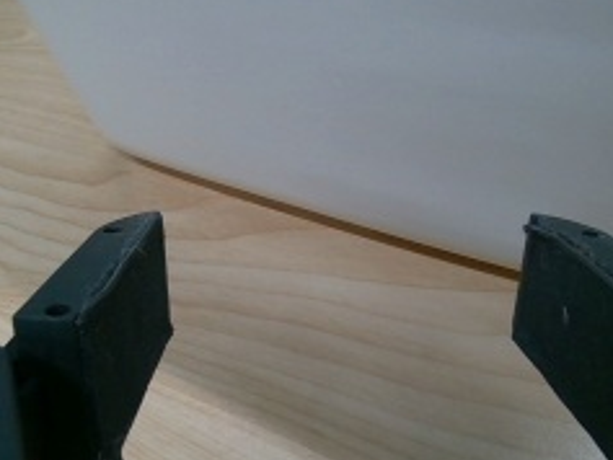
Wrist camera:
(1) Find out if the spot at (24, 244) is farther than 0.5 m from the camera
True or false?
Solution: False
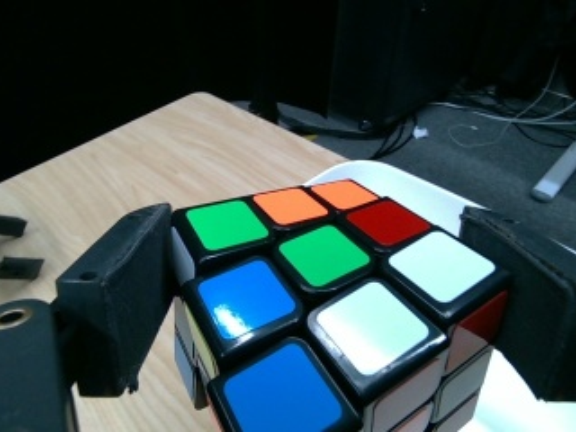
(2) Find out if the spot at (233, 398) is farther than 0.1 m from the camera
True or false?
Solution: False
